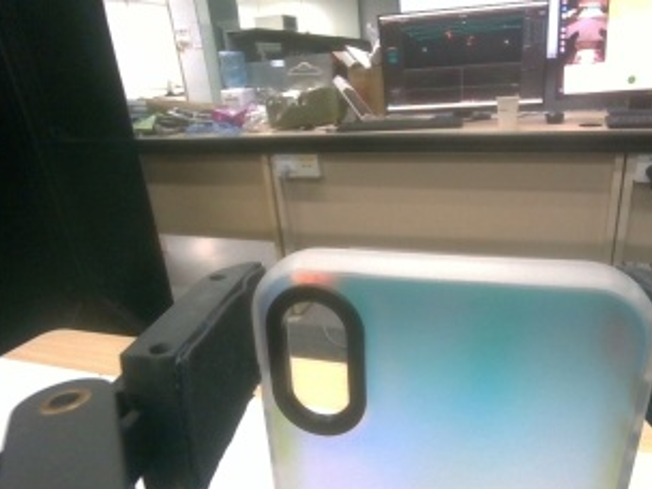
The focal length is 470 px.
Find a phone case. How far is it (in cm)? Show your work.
Pixel: (505, 348)
Endpoints: (262, 381), (650, 381)
Span in pixels = 650 - 262 = 388 px
Actual span ~ 6.3 cm
Depth = focal length * actual span / span in pixels = 470 * 6.3 / 388 = 7.6 cm
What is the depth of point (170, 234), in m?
1.96
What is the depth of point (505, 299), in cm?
7.0
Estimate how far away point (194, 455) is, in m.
0.07
